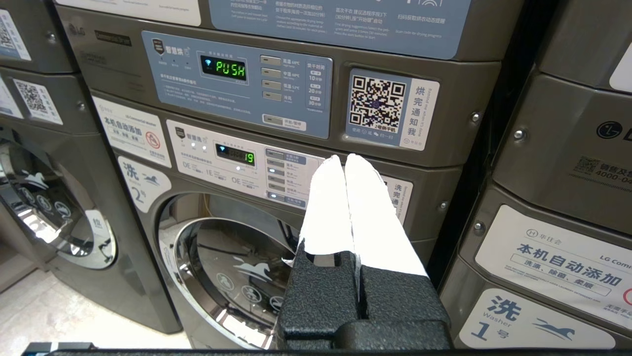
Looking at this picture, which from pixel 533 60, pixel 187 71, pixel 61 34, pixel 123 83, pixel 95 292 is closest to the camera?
pixel 533 60

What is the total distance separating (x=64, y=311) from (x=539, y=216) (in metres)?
1.63

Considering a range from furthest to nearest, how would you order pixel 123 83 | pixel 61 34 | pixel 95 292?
pixel 95 292 > pixel 61 34 > pixel 123 83

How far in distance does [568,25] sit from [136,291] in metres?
1.27

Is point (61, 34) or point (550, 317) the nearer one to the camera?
point (550, 317)

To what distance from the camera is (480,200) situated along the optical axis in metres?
0.41

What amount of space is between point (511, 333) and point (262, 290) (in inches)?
19.08

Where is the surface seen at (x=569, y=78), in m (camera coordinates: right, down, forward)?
(0.228, -0.090, 0.286)

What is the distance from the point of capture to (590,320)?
38.4cm

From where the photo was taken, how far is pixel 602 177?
0.994ft

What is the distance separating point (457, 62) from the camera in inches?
12.83

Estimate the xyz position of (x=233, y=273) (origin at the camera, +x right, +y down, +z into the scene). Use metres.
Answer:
(-0.191, 0.217, 0.740)

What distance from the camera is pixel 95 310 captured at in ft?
4.19

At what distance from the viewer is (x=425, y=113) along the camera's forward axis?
1.200 ft

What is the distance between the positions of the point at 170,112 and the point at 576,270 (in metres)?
0.59

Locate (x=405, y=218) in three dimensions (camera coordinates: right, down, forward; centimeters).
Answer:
(12.8, 5.7, 46.2)

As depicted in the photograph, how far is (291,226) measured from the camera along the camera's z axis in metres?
0.55

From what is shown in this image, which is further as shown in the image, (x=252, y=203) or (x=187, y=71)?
(x=252, y=203)

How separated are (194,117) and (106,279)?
0.93m

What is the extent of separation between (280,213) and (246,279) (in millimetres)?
274

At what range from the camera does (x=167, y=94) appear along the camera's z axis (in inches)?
19.25

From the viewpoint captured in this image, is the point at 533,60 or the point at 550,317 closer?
the point at 533,60

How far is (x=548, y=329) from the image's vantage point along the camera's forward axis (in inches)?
16.53
